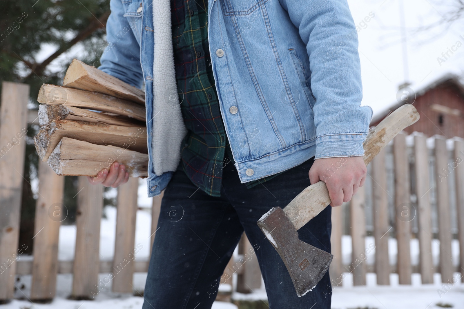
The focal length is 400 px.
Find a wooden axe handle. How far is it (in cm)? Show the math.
Location: (371, 149)
Opposite edges: (291, 220), (413, 107)
Apparent size = sqrt((413 - 291)^2 + (220 - 107)^2) = 166 px
Real size ≈ 34.2 cm
Distance = focal length * real size / apparent size = 400 * 34.2 / 166 = 82.4 cm
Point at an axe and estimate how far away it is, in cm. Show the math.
Location: (313, 204)
Opposite edges: (284, 262), (406, 104)
Apparent size = sqrt((406 - 284)^2 + (262 - 104)^2) = 200 px
Real size ≈ 35.7 cm
Distance = focal length * real size / apparent size = 400 * 35.7 / 200 = 71.4 cm
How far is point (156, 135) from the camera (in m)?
0.923
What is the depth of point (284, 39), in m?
0.800
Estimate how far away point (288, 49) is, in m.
0.796
